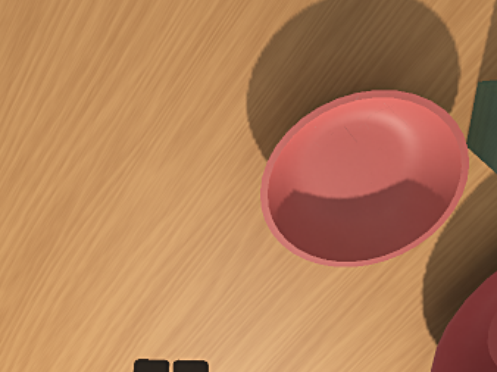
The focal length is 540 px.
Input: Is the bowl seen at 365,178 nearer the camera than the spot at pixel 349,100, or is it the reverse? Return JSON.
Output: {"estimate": "spot at pixel 349,100"}
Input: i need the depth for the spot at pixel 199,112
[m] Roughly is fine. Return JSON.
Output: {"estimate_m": 0.22}
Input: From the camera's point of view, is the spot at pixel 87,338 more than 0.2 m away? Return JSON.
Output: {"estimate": true}
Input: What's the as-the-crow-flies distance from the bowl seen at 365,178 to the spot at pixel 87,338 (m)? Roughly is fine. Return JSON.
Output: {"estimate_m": 0.16}
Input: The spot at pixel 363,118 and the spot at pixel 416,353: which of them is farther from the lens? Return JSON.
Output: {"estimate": "spot at pixel 416,353"}
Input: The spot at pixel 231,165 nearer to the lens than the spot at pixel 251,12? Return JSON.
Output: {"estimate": false}
